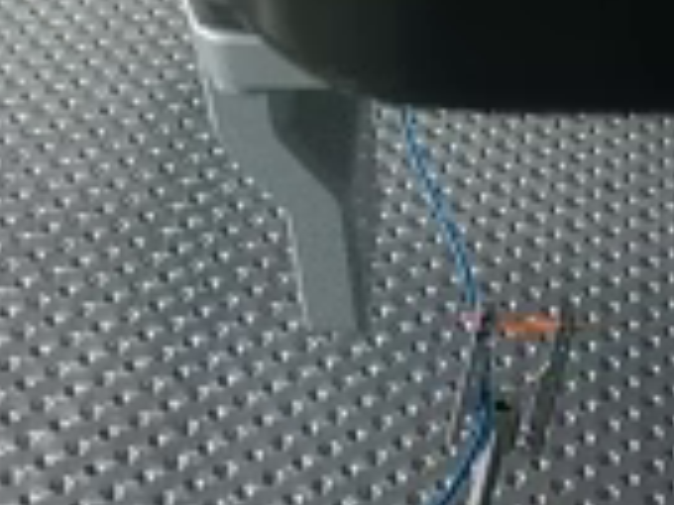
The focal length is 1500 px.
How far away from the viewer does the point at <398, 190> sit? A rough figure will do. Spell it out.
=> seventy-eight centimetres
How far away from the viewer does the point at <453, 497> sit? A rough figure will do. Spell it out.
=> sixty-three centimetres
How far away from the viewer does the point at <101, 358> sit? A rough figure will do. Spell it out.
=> sixty-seven centimetres
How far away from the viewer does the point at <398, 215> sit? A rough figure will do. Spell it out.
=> seventy-six centimetres
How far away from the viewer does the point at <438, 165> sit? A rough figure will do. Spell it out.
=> eighty centimetres
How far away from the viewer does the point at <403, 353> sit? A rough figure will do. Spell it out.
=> sixty-nine centimetres
